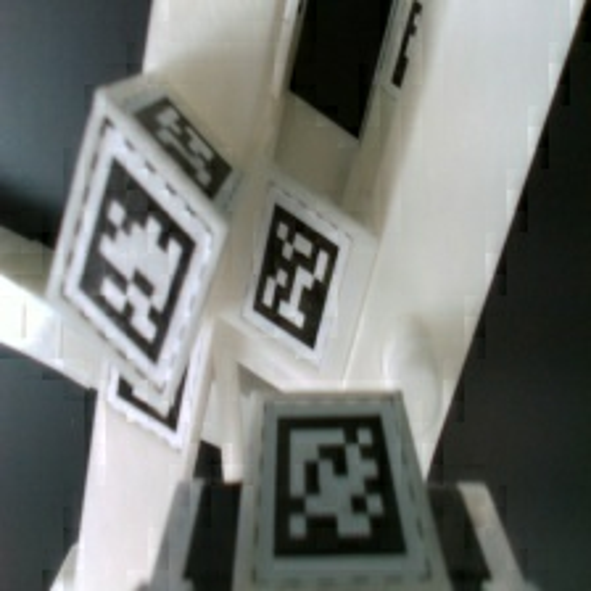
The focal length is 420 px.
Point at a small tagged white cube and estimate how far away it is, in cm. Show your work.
Position in the image: (143, 228)
Edge pixels: (65, 221), (218, 262)
Size in pixels = sqrt((218 - 65)**2 + (262 - 221)**2) = 158 px
True size ~ 3.3 cm
Distance from the camera = focal length * true size / size in pixels = 420 * 3.3 / 158 = 8.8 cm
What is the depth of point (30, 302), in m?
0.208
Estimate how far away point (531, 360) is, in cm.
22.5
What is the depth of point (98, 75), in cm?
21.1
